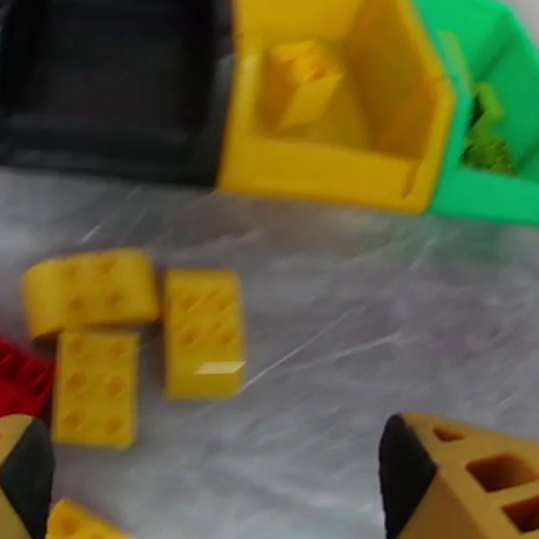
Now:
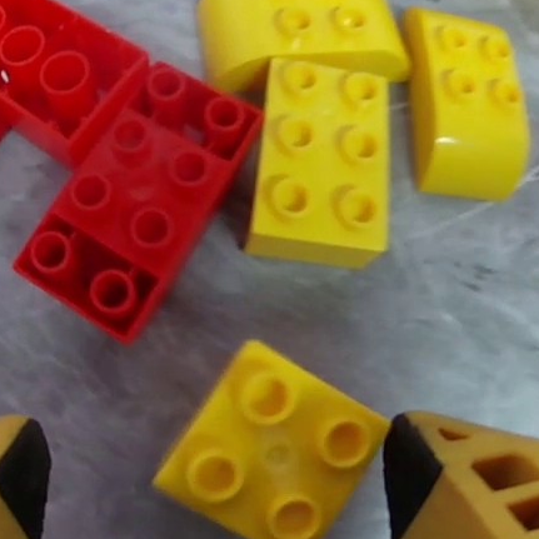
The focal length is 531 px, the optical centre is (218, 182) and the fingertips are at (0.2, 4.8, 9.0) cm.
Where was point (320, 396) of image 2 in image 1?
[97, 528]
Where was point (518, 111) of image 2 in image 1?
[232, 346]
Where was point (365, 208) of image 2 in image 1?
[117, 422]
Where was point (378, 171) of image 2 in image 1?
[125, 400]
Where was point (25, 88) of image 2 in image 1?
out of view
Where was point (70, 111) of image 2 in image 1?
out of view
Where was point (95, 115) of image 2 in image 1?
out of view
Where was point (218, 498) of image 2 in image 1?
out of view
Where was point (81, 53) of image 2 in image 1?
out of view
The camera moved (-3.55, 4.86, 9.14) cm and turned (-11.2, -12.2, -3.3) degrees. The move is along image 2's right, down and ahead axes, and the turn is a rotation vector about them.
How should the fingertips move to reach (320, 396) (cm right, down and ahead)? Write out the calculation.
In image 1: (97, 528)
Lens distortion: too large to triangulate
Depth by eye ≈ 8.6 cm
Right of the camera ≈ 1.8 cm
Down from the camera ≈ 3.7 cm
Offset = (right, down, depth) − fingertips = (1.8, 3.7, 8.6) − (0.2, 4.8, 9.0) = (1.6, -1.1, -0.4) cm
Is that point where the fingertips would close? maybe
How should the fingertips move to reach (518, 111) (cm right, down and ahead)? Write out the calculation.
In image 1: (232, 346)
Lens distortion: too large to triangulate
Depth by eye ≈ 13.4 cm
Right of the camera ≈ 8.7 cm
Down from the camera ≈ -2.1 cm
Offset = (right, down, depth) − fingertips = (8.7, -2.1, 13.4) − (0.2, 4.8, 9.0) = (8.5, -6.9, 4.4) cm
Is that point where the fingertips would close? no
